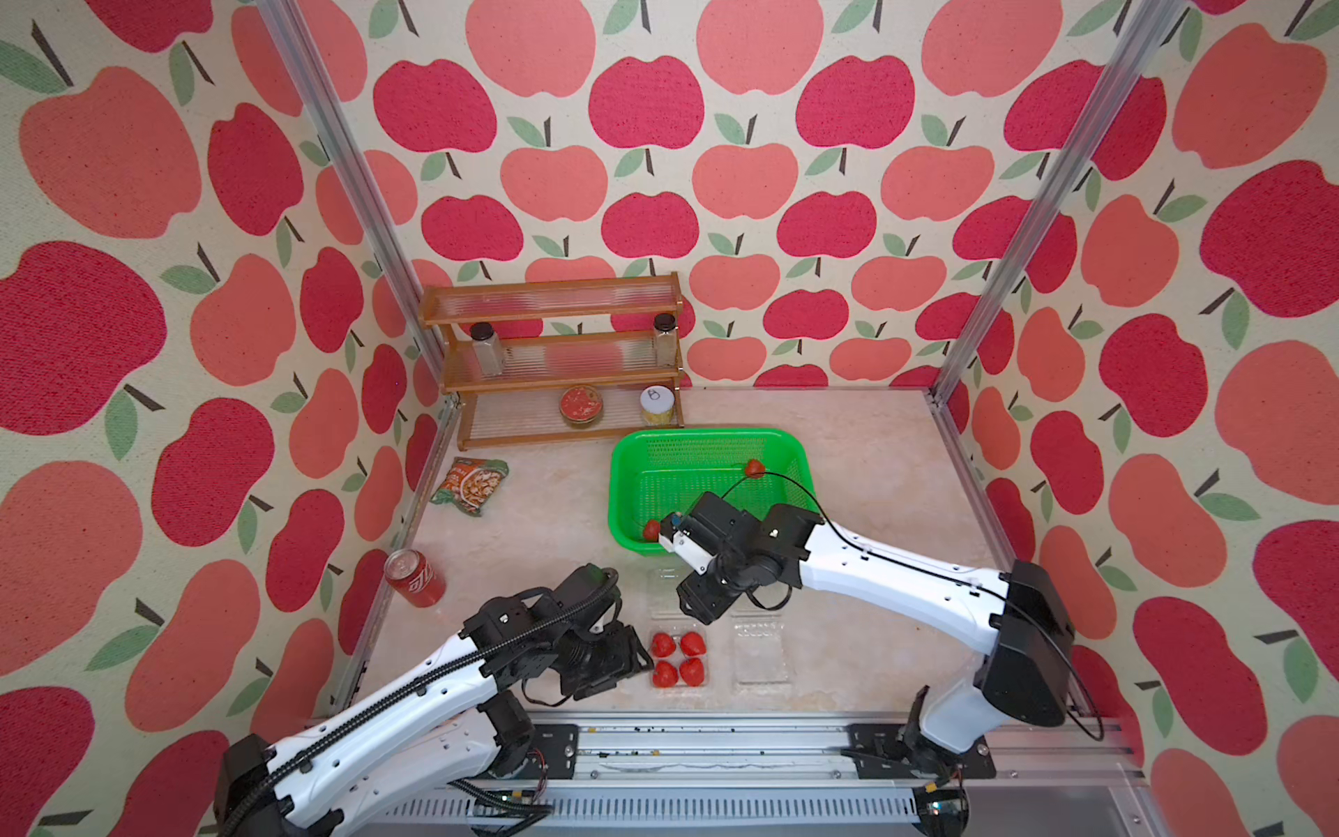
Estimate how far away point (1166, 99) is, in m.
0.701
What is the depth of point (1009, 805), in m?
0.723
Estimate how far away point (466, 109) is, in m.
0.814
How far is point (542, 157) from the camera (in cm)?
87.5
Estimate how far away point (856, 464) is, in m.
1.100
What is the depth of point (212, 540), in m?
0.613
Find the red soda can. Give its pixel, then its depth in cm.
(409, 572), 81.9 cm
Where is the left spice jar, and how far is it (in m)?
(484, 336), 0.986 m
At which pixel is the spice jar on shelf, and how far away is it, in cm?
(665, 332), 100.2 cm
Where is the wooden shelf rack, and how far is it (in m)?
(526, 362), 1.168 m
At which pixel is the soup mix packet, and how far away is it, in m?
(471, 484), 1.040 m
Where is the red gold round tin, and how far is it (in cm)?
(581, 406), 113.8 cm
